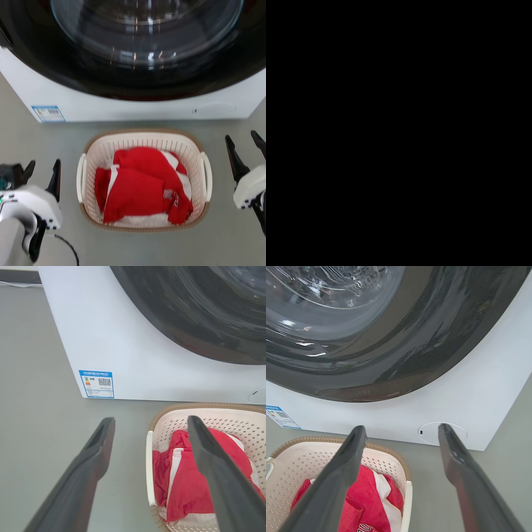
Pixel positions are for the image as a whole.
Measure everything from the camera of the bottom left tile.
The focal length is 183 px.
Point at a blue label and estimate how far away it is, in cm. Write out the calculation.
Position in the image: (96, 383)
Edge pixels: (82, 384), (113, 384)
Span in the image = 113 − 82 = 31 px
Physical span ≈ 7.2 cm
Distance from the camera = focal length × physical span / span in the image = 183 × 7.2 / 31 = 42.5 cm
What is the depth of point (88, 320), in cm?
28.2
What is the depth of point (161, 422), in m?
0.373
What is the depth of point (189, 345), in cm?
29.4
